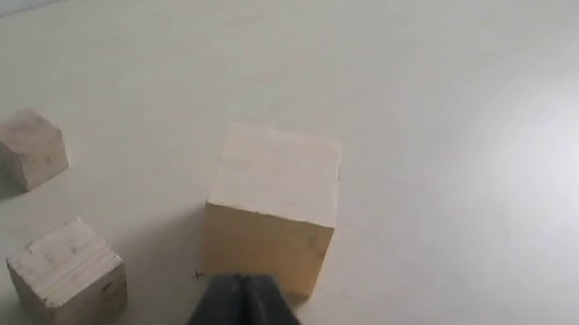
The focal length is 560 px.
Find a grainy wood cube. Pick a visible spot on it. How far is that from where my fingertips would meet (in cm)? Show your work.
Where the fingertips would meet: at (249, 315), depth: about 12.0 cm
Grainy wood cube: at (68, 278), depth: about 33.0 cm
Forward = object depth - fingertip depth = 33.0 - 12.0 = 21.0 cm
Right of the fingertips: about -10.4 cm
Down from the fingertips: about 3.3 cm
Straight-line distance = sqrt(forward^2 + right^2 + down^2) = sqrt(21.0^2 + (-10.4)^2 + 3.3^2) = 23.7 cm
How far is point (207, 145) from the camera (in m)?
0.49
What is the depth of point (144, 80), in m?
0.55
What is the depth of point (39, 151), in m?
0.42
